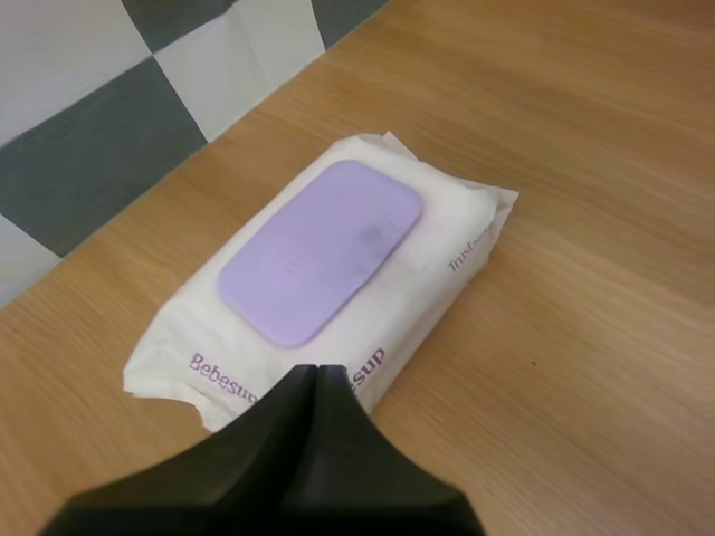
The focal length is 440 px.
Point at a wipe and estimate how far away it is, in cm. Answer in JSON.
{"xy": [199, 356], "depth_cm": 22.4}
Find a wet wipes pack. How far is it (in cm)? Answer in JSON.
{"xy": [346, 270], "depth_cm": 21.3}
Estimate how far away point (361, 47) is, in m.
0.43
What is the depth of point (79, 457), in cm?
26.0
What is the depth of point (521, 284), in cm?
28.2
